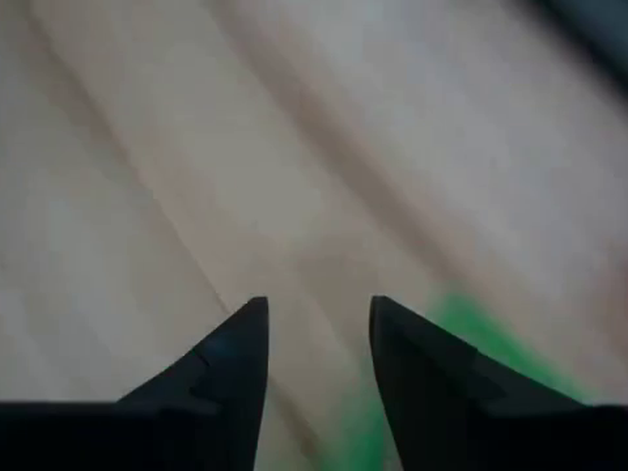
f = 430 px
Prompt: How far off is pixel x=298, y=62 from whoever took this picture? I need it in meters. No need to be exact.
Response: 0.33 m.

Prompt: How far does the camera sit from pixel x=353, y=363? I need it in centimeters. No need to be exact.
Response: 25 cm.

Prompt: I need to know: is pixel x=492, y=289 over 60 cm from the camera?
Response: No.

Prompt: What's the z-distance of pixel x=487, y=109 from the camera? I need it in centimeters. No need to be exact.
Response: 36 cm.

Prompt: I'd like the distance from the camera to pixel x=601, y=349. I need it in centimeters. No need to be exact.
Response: 29 cm.

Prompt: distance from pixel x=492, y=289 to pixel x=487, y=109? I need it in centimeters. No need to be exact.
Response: 16 cm.

